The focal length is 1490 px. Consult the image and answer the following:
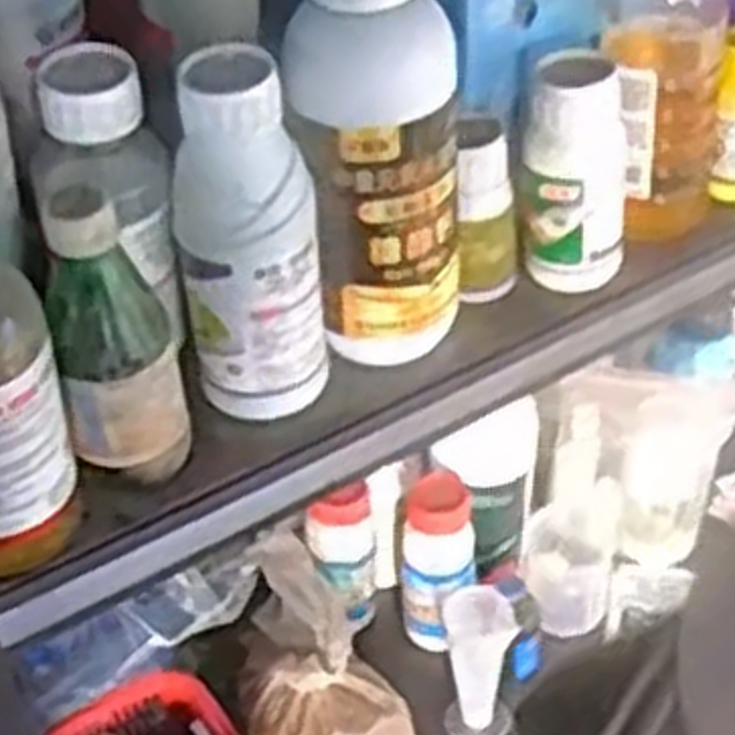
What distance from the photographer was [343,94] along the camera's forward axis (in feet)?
2.451

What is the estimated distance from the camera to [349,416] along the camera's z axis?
829 mm

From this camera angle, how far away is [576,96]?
0.821m

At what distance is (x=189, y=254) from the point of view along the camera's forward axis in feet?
2.547

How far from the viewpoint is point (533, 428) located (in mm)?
1203

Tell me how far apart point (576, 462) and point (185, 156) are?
2.014 feet

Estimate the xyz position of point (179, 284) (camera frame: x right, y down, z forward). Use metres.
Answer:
(-0.100, -0.043, 0.793)

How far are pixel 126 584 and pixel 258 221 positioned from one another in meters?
0.208

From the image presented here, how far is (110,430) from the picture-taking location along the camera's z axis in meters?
0.743

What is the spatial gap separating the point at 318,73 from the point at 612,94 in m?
0.178

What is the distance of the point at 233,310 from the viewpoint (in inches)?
30.05

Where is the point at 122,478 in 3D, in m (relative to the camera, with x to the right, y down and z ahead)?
(-0.128, 0.058, 0.771)

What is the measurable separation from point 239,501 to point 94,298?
14.5 centimetres

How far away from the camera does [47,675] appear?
1.191 metres

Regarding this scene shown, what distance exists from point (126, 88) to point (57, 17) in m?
0.148

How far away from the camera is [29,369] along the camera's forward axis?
680mm

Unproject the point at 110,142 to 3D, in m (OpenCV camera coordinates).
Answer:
(-0.125, -0.107, 0.734)

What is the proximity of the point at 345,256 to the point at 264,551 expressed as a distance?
421 millimetres
